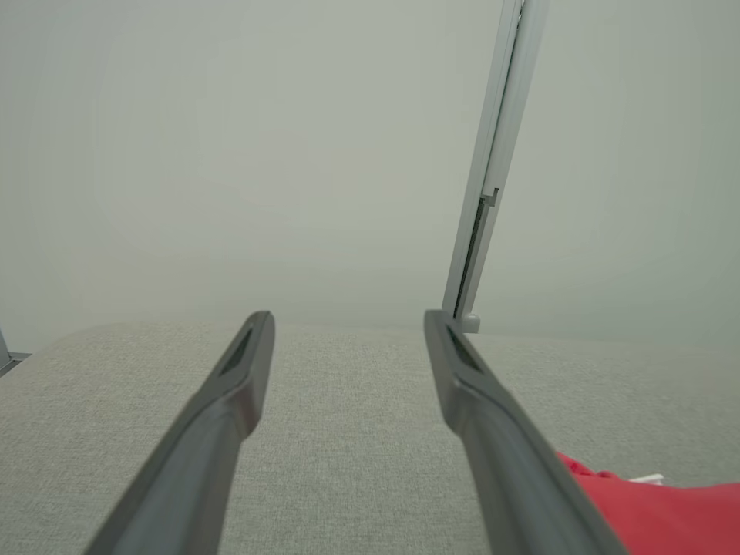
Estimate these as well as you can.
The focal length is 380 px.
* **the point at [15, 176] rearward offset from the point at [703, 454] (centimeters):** 36
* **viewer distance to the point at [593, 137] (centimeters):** 70
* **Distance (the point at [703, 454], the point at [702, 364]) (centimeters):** 22
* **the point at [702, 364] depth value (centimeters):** 47
